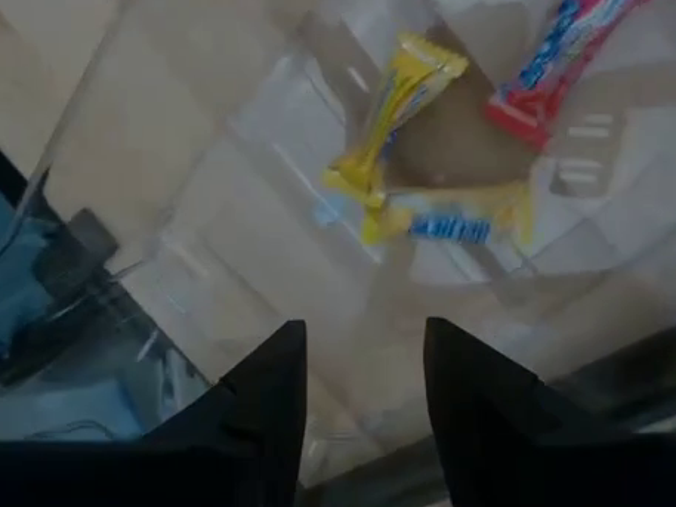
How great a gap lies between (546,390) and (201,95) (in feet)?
0.570

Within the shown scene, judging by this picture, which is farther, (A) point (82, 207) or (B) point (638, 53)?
(A) point (82, 207)

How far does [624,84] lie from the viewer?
159mm

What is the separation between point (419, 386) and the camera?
0.220 metres

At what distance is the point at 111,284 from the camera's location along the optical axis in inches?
9.61

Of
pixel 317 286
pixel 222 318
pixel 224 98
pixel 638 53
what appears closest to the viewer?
pixel 638 53

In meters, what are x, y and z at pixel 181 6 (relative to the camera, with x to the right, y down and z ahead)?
(-0.062, -0.097, 0.184)

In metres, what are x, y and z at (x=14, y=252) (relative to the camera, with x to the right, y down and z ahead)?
(-0.182, -0.001, 0.258)

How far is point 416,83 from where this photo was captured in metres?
0.160

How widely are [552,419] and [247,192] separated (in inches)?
6.50

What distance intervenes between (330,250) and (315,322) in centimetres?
3.7

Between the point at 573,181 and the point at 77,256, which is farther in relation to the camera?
the point at 77,256

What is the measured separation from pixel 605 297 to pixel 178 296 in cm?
18.8

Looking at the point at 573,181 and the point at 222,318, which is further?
the point at 222,318

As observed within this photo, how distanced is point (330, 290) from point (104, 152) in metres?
0.123

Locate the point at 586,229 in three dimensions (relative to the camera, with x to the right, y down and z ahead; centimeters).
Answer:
(8.9, -0.9, 17.8)

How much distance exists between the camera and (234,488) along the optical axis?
0.049 meters

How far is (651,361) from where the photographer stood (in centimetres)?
18.5

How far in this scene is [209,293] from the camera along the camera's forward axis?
0.761 ft

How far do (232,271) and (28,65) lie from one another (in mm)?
133

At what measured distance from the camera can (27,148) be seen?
8.99 inches

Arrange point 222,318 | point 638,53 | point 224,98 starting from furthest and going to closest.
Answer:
point 222,318
point 224,98
point 638,53

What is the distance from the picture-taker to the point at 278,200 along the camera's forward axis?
0.204 meters
